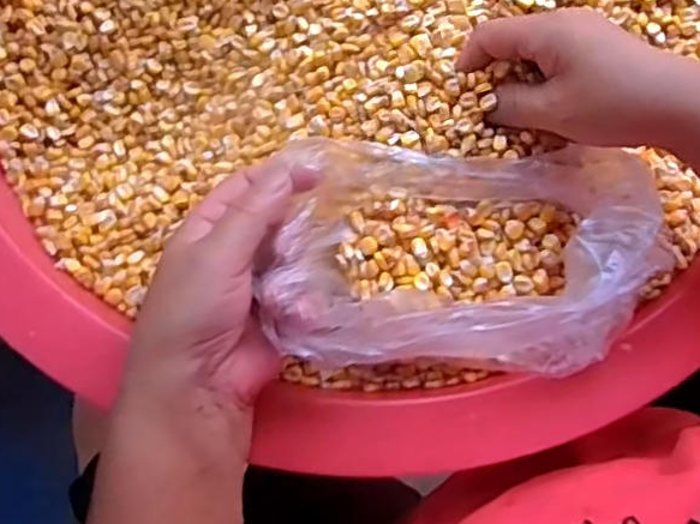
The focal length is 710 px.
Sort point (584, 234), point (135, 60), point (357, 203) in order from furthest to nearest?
point (135, 60)
point (357, 203)
point (584, 234)

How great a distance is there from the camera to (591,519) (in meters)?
0.329

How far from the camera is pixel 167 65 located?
0.443m

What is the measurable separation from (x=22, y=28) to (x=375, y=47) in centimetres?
21.8

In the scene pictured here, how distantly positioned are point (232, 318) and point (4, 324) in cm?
12.9

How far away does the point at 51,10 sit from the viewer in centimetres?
43.3

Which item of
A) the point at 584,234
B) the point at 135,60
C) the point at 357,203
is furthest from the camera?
the point at 135,60

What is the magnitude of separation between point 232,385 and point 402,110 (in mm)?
168

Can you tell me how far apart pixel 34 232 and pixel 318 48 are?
0.193 meters

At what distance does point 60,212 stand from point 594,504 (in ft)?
1.057

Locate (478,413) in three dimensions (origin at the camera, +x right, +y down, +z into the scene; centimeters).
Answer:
(6.7, 7.2, 37.7)

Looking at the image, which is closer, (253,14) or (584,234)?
(584,234)

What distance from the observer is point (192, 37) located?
17.32 inches

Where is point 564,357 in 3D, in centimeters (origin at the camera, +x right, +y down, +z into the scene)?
(10.9, 4.5, 36.5)

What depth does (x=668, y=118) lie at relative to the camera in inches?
12.56

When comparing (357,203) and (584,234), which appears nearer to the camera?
(584,234)

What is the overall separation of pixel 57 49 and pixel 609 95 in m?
0.329

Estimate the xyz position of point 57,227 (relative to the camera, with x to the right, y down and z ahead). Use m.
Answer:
(-0.166, -0.024, 0.422)

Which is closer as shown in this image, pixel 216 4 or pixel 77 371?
pixel 77 371

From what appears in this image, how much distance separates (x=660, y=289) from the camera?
397 millimetres

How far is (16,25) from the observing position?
0.432 metres

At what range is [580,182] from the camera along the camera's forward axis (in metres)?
0.379

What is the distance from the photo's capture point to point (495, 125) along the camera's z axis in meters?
0.386
